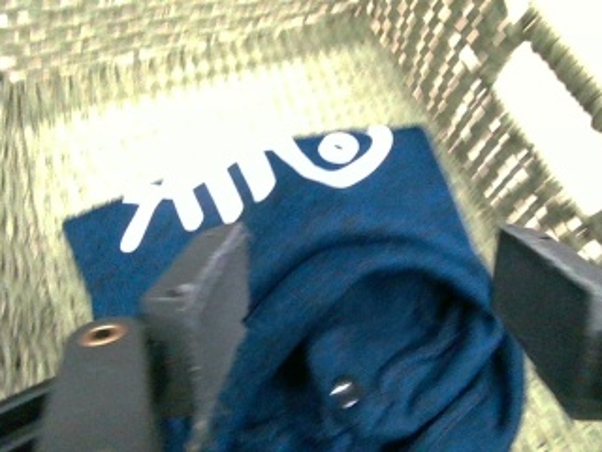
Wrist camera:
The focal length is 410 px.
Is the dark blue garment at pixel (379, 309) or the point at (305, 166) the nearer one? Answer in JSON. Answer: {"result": "dark blue garment at pixel (379, 309)"}
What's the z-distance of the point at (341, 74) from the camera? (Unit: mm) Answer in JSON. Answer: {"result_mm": 299}
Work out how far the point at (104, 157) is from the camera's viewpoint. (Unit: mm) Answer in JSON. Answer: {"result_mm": 272}
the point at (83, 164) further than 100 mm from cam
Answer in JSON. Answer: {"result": true}
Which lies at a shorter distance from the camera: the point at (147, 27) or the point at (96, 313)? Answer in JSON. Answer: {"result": "point at (96, 313)"}
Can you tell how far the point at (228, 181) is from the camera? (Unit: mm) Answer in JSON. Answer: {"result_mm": 255}
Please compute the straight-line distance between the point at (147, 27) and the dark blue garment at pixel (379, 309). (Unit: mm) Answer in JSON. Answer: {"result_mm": 250}
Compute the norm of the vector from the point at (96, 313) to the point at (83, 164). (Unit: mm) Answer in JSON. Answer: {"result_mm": 100}
